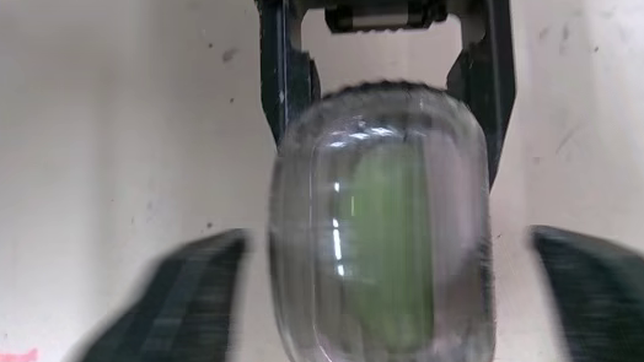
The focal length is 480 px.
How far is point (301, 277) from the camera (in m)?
0.094
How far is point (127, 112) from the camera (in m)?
0.207
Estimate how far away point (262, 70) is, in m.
0.133
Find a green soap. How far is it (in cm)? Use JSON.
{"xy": [385, 210], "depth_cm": 9.1}
